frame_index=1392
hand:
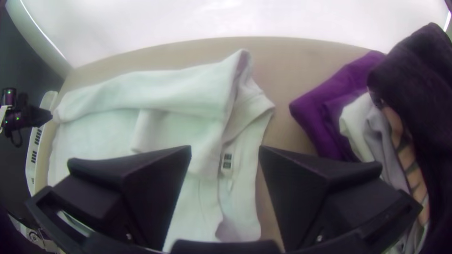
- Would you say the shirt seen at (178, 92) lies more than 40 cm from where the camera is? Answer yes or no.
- No
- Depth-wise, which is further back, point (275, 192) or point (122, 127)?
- Point (122, 127)
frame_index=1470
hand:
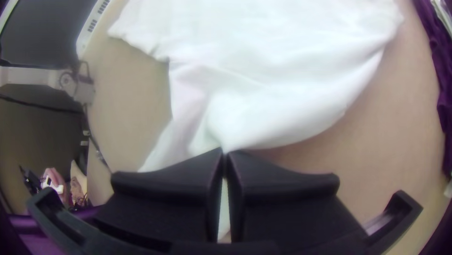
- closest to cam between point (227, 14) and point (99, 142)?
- Point (227, 14)
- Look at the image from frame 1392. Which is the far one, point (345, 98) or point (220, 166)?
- Point (220, 166)
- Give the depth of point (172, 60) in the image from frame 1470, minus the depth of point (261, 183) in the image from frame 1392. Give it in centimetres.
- 3.4 cm
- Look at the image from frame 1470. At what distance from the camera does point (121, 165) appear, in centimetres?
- 25.0 cm
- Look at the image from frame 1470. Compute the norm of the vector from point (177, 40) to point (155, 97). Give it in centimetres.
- 9.0 cm
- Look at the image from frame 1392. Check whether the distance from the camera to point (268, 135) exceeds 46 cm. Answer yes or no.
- No
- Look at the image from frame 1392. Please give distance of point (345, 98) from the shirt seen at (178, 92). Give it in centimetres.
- 19.4 cm
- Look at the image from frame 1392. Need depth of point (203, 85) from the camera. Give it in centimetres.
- 17.9 cm
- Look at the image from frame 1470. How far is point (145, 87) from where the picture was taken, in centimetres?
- 23.8 cm
